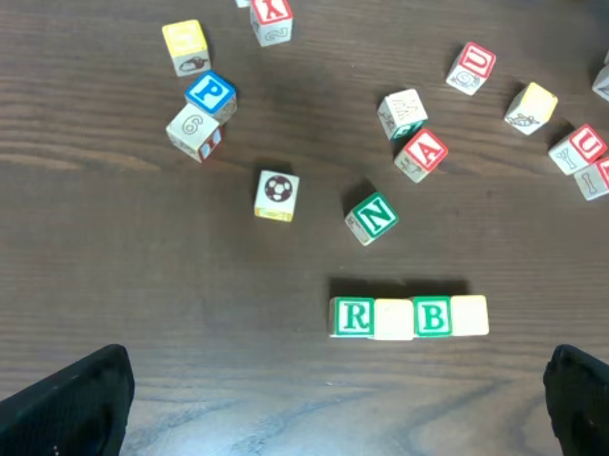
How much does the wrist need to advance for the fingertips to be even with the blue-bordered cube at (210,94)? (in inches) 10.9 inches more.
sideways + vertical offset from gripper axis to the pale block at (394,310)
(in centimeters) Move the gripper 4.6 centimeters right and 13.1 centimeters down.
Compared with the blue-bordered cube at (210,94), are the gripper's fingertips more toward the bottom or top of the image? The gripper's fingertips are closer to the bottom edge than the blue-bordered cube at (210,94).
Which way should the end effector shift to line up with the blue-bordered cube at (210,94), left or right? Confirmed: left.
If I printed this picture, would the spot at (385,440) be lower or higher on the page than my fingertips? The spot at (385,440) is lower in the picture.
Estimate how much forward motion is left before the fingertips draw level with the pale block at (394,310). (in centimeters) The pale block at (394,310): 18.9 centimeters.
